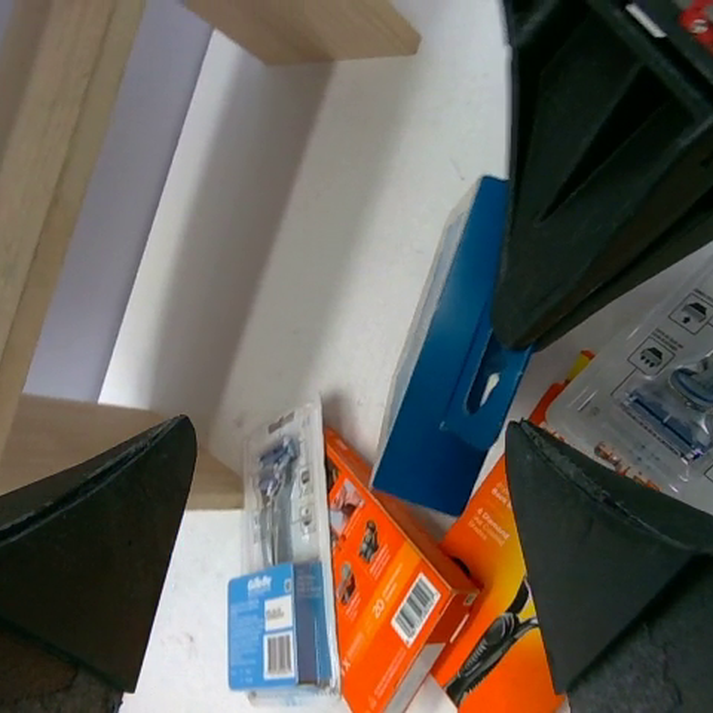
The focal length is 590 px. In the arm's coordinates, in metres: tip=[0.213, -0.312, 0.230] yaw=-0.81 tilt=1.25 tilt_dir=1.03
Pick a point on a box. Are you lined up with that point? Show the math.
Box: pixel (406, 597)
Spot straight below the gripper: (461, 452)
Offset right in the image ≈ -0.098 m
Offset up in the image ≈ -0.061 m
Image right, in the arm's axes = (cos(yaw), sin(yaw)) = (cos(-0.81), sin(-0.81)) = (0.689, -0.724)
Image up, in the arm's axes = (-sin(yaw), cos(yaw)) = (0.724, 0.689)
Move = offset right * image right + offset up * image up = -0.098 * (0.689, -0.724) + (-0.061) * (0.724, 0.689) = (-0.112, 0.029) m
Goal = tip + move = (0.213, -0.312) + (-0.112, 0.029) = (0.101, -0.283) m
Distance to move = sqrt((-0.112)^2 + 0.029^2) = 0.116 m
Lined up (within 0.02 m)? 0.116 >= 0.02, so no
